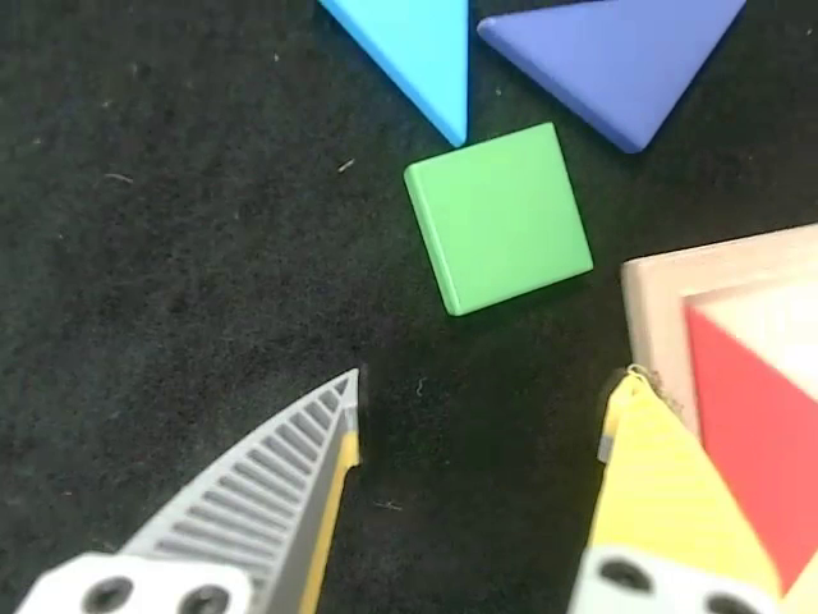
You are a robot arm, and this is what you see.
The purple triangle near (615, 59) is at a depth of 5.2 inches.
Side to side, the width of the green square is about 1.4 inches.
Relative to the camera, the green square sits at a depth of 5.2 inches.
